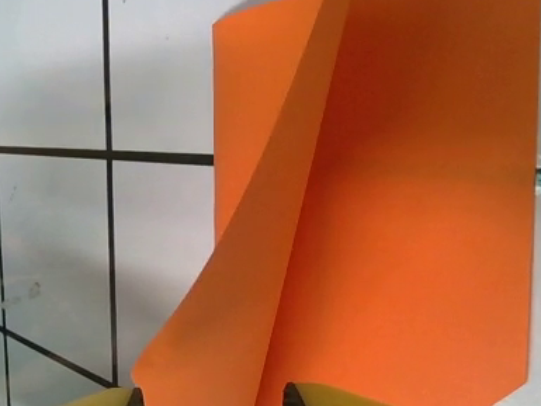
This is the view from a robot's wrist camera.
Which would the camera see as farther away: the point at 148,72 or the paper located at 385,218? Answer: The point at 148,72.
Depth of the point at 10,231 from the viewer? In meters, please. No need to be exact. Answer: ~0.28 meters.
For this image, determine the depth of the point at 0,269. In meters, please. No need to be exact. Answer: ~0.29 meters.
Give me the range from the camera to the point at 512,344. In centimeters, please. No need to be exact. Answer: ~14 centimeters.
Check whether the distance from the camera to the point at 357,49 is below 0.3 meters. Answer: Yep.
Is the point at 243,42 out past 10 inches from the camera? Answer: Nope.
